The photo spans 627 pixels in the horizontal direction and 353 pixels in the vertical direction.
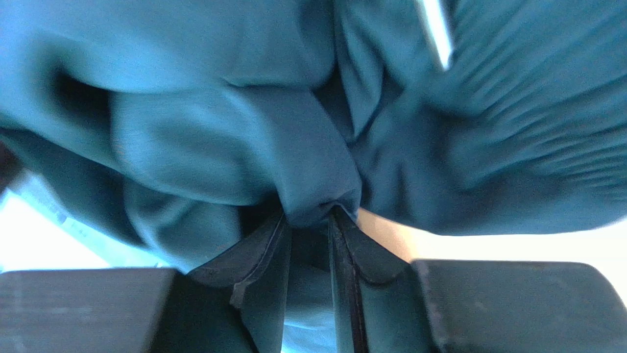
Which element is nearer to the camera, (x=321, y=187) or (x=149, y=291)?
(x=149, y=291)

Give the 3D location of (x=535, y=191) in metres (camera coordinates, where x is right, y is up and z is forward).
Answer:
(0.095, -0.007, 0.131)

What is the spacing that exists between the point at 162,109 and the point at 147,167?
24mm

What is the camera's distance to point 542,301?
0.104 feet

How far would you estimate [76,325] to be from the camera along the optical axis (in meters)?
0.031

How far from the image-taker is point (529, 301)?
3.2 cm

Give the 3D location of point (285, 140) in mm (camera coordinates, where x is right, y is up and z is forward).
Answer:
(-9, 13, 120)

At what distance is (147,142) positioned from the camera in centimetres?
12.1

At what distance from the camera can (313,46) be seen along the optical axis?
0.124 m

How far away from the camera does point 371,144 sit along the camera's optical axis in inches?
5.73

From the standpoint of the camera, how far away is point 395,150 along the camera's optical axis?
0.474ft

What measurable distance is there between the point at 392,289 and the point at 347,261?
0.043 meters

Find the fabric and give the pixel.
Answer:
(243, 147)

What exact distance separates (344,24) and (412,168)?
2.71 inches

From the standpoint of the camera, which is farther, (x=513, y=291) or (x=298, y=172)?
(x=298, y=172)

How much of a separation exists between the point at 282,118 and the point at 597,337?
10.5cm

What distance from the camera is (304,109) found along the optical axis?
0.129 m
